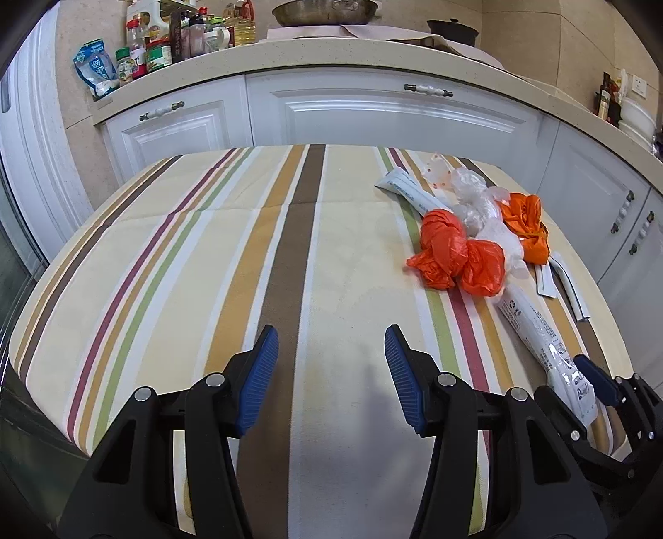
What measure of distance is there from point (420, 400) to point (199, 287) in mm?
190

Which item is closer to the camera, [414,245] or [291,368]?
[291,368]

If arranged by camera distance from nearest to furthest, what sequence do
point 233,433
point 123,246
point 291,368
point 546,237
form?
point 233,433 < point 291,368 < point 546,237 < point 123,246

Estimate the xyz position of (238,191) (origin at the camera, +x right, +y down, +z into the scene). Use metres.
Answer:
(-0.125, -0.102, 0.312)

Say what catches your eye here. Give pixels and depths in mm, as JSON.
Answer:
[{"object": "striped table", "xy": [174, 232], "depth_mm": 250}]

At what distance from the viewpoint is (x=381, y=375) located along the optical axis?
147mm

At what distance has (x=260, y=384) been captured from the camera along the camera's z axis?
3.61 inches

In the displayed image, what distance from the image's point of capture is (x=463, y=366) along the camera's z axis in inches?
5.77

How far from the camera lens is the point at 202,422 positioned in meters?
0.056

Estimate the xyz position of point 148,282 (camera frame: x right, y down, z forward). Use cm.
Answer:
(-17.5, 1.4, 19.7)

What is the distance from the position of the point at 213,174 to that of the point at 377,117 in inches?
14.49

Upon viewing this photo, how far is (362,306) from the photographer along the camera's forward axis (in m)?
0.185

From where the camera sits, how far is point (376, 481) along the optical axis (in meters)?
0.100

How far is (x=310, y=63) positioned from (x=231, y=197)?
0.330 meters

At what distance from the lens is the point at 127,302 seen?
17.9cm

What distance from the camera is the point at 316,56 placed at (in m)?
0.370

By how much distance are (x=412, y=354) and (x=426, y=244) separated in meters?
0.131

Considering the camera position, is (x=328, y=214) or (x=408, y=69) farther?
(x=408, y=69)
